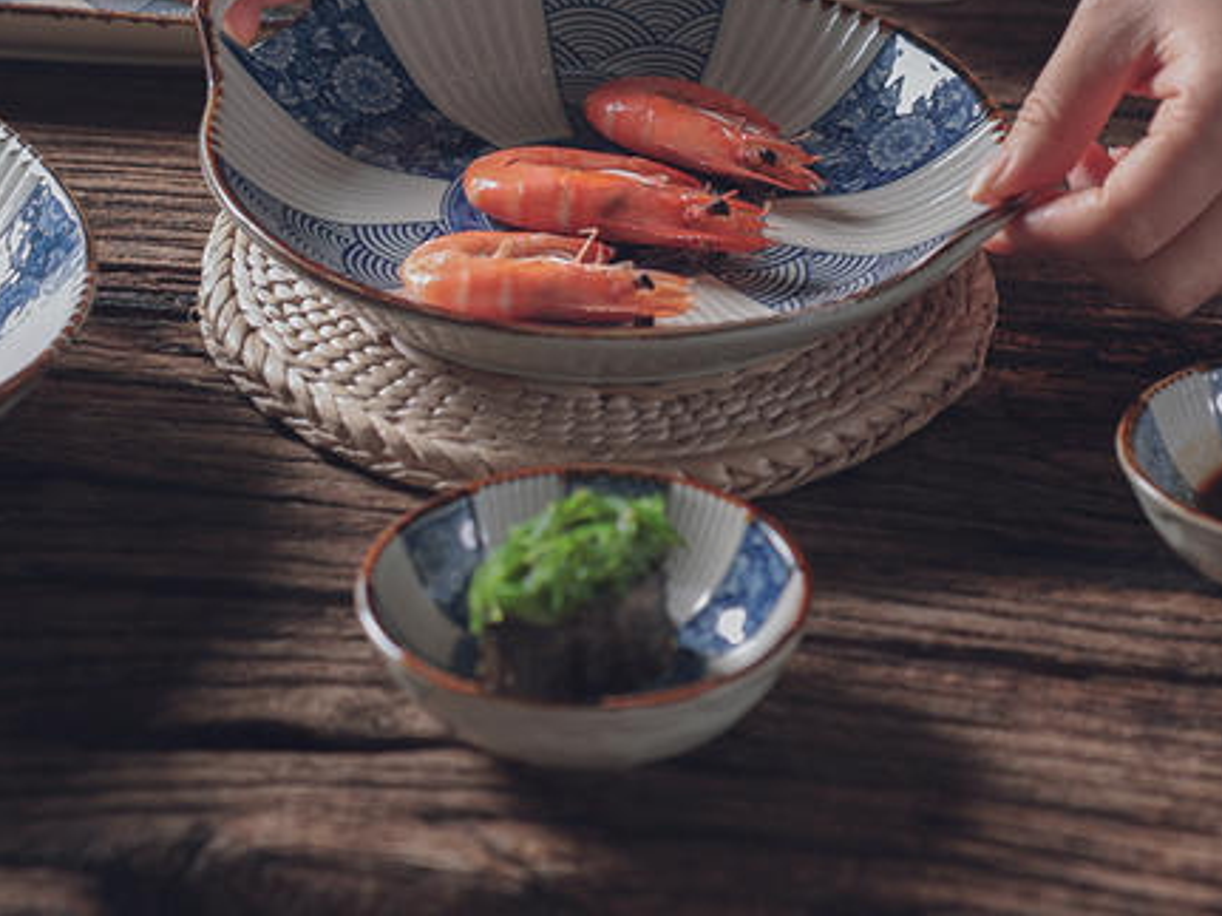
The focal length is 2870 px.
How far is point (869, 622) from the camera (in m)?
0.626
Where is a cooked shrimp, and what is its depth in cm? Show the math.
Pixel: (611, 199)
Endpoints: (466, 174), (761, 225)
Apparent size = √((761 - 466)² + (225 - 174)²) = 299 px
Actual size ≈ 7.6 cm
Depth = focal length · actual size / apparent size = 2870 · 7.6 / 299 = 72.9 cm
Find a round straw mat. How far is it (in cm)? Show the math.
Pixel: (579, 421)
Endpoints: (211, 353), (948, 404)
Apparent size = √((948 - 211)² + (404 - 353)²) = 739 px
Actual size ≈ 17.4 cm
Depth = focal length · actual size / apparent size = 2870 · 17.4 / 739 = 67.6 cm
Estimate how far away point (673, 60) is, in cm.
80.9
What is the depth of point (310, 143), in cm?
75.9
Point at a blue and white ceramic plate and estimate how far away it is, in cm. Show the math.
Pixel: (523, 75)
Endpoints: (205, 114), (999, 216)
Apparent size = √((999 - 205)² + (216 - 114)²) = 801 px
Actual size ≈ 21.4 cm
Depth = focal length · actual size / apparent size = 2870 · 21.4 / 801 = 76.7 cm
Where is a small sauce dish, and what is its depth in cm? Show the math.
Pixel: (608, 733)
Endpoints: (358, 613), (800, 625)
Apparent size = √((800 - 358)² + (625 - 613)²) = 442 px
Actual size ≈ 9.0 cm
Depth = focal length · actual size / apparent size = 2870 · 9.0 / 442 = 58.4 cm
